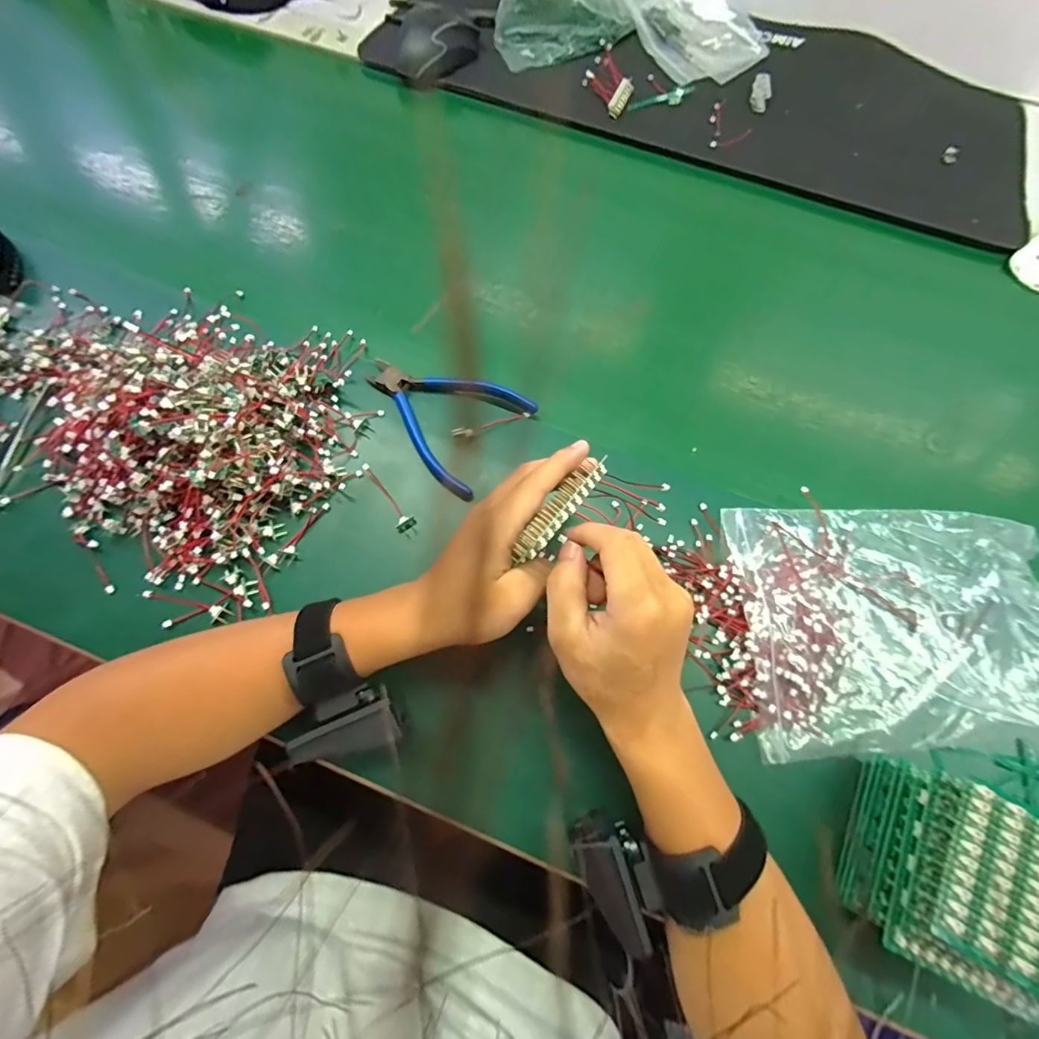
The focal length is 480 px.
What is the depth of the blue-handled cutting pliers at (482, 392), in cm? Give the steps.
Opposite edges: (367, 379), (537, 410)
True size across the view ≈ 14.2 cm
Apparent size = √((537 − 367)² + (410 − 379)²) = 173 px
Depth = focal length × true size / apparent size = 480 × 14.2 / 173 = 39.4 cm
